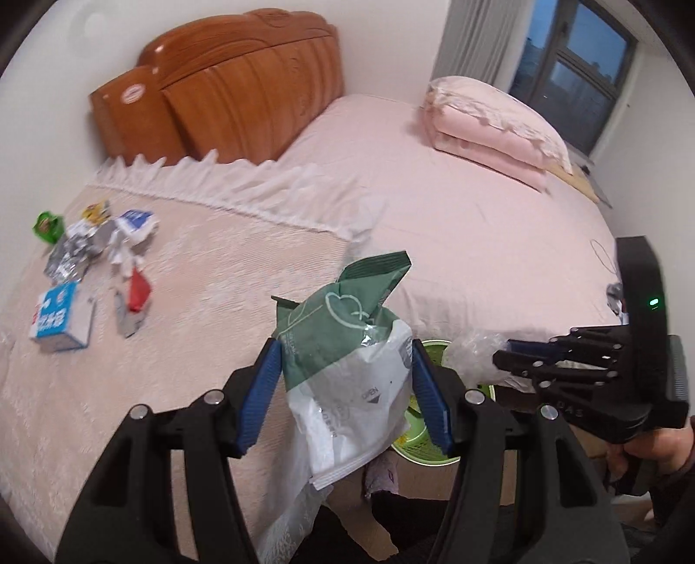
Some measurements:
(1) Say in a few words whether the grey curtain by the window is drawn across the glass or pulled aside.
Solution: pulled aside
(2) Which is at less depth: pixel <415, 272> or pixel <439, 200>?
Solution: Pixel <415, 272>.
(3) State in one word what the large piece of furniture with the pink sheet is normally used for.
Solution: sleeping
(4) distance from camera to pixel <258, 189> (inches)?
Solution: 12.0 in.
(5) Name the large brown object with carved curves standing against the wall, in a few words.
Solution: wooden headboard
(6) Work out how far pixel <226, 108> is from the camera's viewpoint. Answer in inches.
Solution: 21.2 in.
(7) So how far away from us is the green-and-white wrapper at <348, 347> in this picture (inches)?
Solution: 4.1 in.
